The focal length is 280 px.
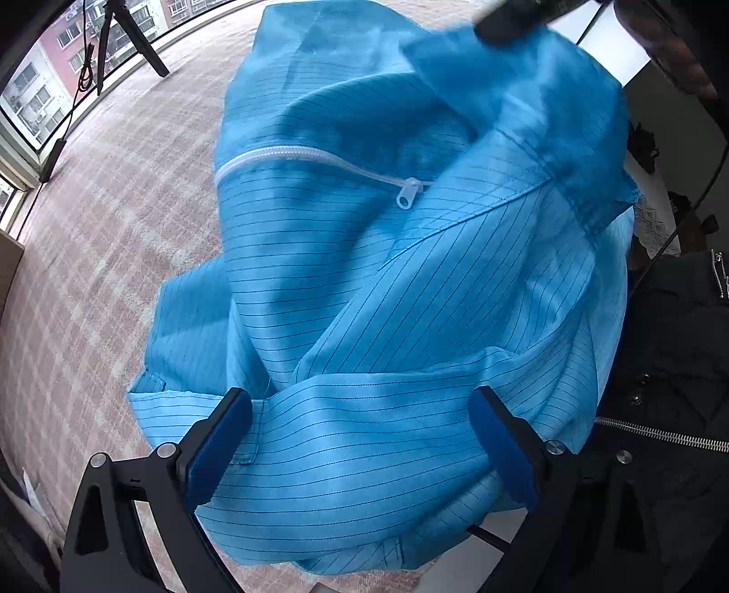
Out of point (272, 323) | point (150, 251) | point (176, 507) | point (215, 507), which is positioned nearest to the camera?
point (176, 507)

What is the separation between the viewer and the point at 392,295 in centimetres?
10.4

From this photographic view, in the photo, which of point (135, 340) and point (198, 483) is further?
point (135, 340)

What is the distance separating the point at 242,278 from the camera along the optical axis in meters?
0.123

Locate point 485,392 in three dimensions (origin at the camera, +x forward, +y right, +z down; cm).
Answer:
(9.4, 4.6, 3.3)

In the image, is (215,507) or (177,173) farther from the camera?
(177,173)

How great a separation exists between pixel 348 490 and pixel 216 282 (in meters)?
0.143

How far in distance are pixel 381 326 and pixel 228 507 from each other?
9.2 cm

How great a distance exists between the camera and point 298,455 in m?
0.086

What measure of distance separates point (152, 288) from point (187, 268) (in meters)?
0.034

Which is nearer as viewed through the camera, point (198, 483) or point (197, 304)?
point (198, 483)

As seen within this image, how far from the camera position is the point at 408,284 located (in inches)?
4.06

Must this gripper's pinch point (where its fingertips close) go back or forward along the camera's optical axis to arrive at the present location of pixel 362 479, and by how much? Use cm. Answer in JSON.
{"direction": "back", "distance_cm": 5.3}

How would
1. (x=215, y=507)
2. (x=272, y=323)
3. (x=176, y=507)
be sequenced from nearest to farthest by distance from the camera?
1. (x=176, y=507)
2. (x=215, y=507)
3. (x=272, y=323)

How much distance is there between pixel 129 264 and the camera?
0.164 metres

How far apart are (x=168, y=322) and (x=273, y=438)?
0.389 feet

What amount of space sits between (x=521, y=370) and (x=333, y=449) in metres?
0.086

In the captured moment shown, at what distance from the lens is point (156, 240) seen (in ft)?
0.559

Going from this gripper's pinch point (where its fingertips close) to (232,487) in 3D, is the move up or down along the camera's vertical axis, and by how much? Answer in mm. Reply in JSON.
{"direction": "down", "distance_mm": 33}

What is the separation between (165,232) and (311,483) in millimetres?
202

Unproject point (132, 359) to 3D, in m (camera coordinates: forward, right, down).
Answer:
(0.150, -0.167, 0.039)

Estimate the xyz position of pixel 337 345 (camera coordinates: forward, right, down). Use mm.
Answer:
(105, -9, 15)

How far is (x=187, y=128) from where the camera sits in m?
0.196

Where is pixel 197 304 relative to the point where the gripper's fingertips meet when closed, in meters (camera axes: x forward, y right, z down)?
(0.027, -0.105, -0.035)

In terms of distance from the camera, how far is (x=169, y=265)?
0.548ft

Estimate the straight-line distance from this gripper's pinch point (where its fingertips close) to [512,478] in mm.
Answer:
83

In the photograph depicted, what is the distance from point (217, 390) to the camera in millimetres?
141
